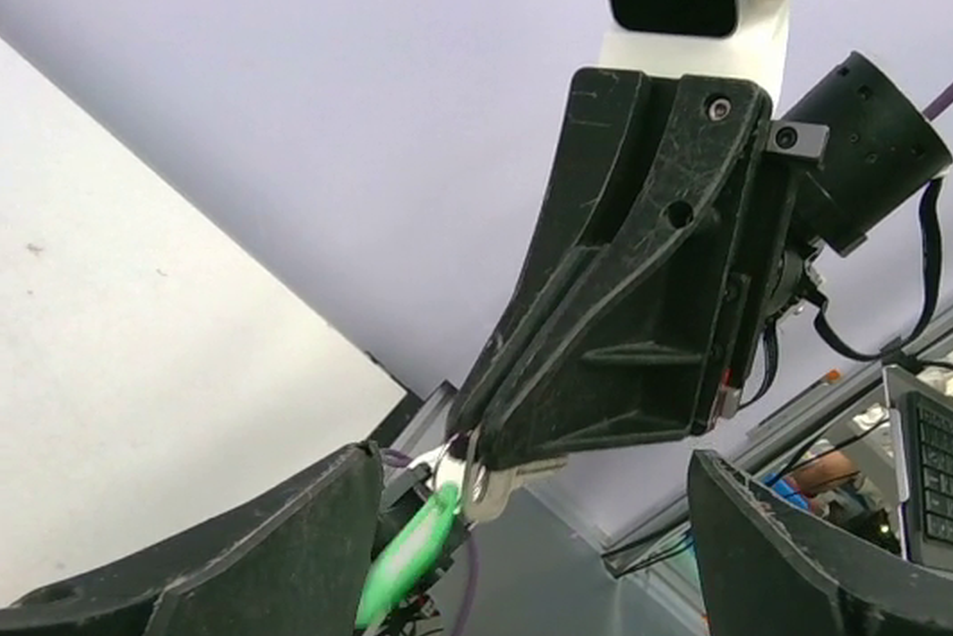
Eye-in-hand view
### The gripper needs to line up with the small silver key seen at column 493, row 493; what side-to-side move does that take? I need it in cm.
0.9cm left

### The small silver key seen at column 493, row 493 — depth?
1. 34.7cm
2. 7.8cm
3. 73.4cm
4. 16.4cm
4

